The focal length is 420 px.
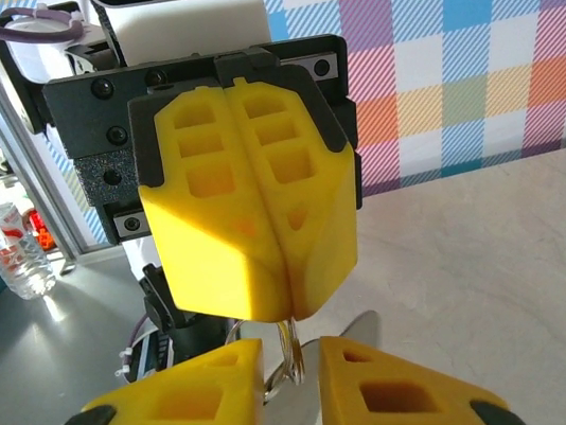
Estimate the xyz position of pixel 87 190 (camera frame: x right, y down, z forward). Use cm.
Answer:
(-6.6, -0.8, 14.1)

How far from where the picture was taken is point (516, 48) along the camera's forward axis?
28.84 inches

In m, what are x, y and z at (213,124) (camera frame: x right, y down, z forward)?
(-0.017, -0.022, 0.102)

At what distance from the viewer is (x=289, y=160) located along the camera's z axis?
9.7 cm

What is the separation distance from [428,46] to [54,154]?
664 millimetres

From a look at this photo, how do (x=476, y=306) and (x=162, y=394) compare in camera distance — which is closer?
(x=162, y=394)

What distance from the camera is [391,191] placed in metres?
0.78

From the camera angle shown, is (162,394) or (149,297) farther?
(149,297)

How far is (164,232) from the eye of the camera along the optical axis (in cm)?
9.0

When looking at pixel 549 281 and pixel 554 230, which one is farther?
pixel 554 230

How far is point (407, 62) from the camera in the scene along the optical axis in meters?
0.71

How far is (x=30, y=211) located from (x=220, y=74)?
95.0cm

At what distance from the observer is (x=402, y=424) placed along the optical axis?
5.9cm

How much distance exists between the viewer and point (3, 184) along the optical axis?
1110 mm

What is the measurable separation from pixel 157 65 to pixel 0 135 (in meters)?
0.67

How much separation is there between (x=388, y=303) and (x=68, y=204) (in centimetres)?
58.2

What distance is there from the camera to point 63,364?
564 mm
